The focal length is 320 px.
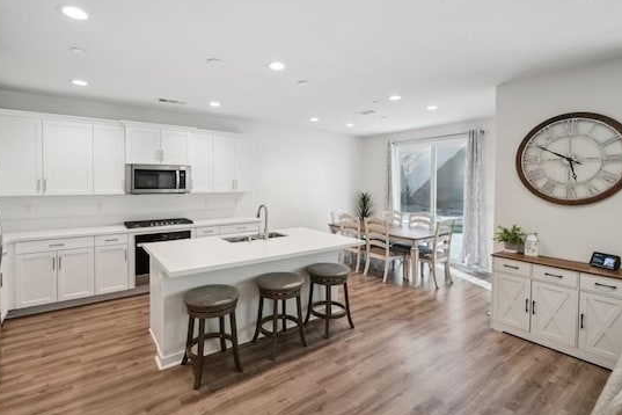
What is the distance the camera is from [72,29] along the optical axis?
2132 millimetres

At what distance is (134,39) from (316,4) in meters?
1.45

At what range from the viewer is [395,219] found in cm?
668

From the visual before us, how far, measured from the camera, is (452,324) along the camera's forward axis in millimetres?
3580

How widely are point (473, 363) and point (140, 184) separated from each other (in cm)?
431

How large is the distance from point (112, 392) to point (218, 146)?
11.8ft

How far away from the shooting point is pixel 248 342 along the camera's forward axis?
309 cm

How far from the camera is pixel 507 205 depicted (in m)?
3.52

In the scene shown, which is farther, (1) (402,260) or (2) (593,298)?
(1) (402,260)

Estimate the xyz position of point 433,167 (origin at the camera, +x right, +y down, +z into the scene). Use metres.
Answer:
(2.47, -0.82, 6.53)

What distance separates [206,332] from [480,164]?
16.3 ft

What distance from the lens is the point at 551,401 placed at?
7.77ft

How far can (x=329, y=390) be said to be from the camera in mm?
2410

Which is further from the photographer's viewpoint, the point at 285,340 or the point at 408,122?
the point at 408,122

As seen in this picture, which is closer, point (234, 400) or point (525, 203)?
point (234, 400)

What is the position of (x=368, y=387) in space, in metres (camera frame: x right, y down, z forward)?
(0.43, 1.34, 2.46)

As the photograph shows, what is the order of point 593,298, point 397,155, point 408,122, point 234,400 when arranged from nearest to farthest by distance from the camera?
point 234,400 < point 593,298 < point 408,122 < point 397,155

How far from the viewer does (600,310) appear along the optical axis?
277cm

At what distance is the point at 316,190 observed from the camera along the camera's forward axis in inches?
270

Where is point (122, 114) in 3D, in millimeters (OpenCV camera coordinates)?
(-2706, -1338, 4402)

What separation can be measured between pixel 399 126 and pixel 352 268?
2.88 m

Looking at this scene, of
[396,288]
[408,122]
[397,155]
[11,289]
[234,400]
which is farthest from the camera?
[397,155]

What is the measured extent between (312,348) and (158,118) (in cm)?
393
